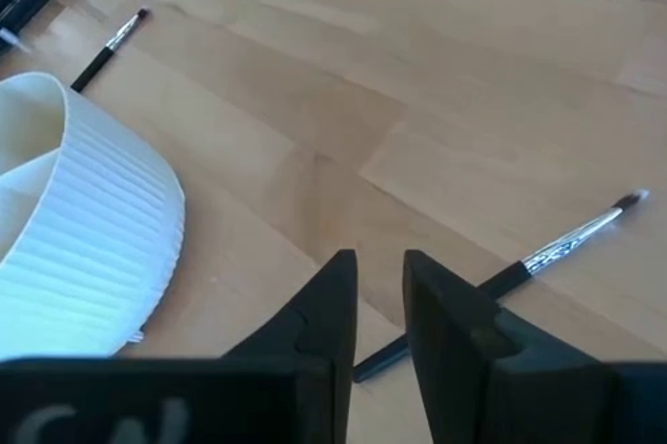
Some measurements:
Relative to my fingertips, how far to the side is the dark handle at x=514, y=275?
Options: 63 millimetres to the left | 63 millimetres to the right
63 millimetres to the right
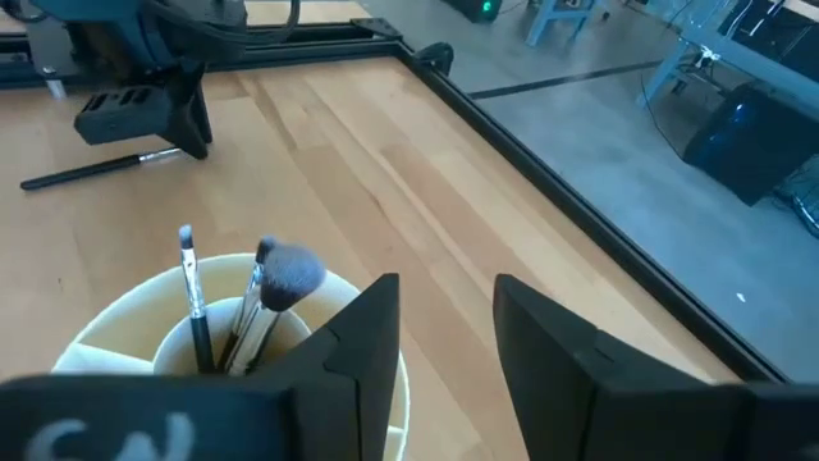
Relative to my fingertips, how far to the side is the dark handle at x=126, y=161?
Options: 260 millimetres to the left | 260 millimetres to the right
260 millimetres to the left
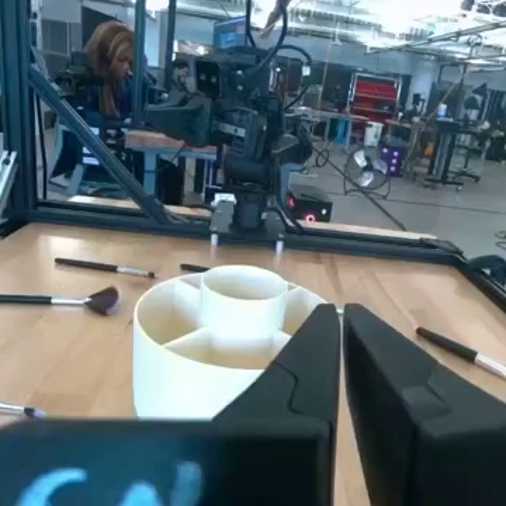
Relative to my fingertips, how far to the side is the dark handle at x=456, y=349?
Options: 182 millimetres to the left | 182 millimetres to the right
182 millimetres to the right
